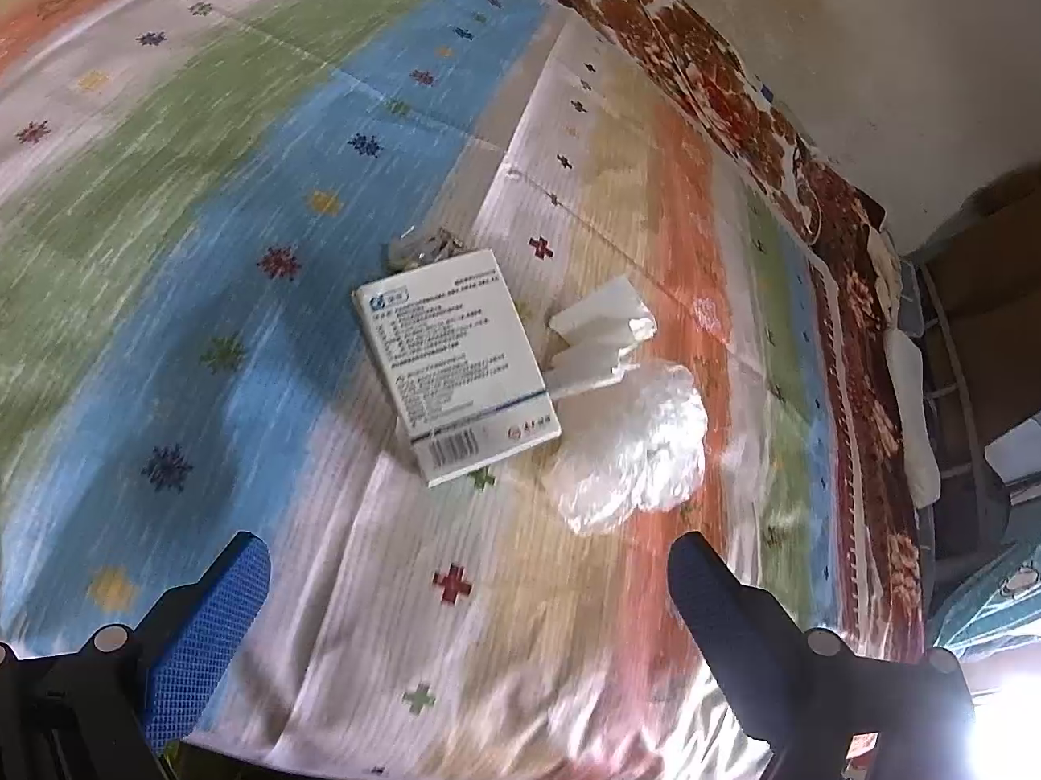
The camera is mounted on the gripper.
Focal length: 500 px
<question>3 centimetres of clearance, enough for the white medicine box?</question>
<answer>no</answer>
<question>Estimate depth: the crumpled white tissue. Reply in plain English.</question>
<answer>It's roughly 27.9 centimetres from the lens.</answer>
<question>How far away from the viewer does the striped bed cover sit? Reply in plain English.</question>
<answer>It's about 18.9 centimetres away.</answer>
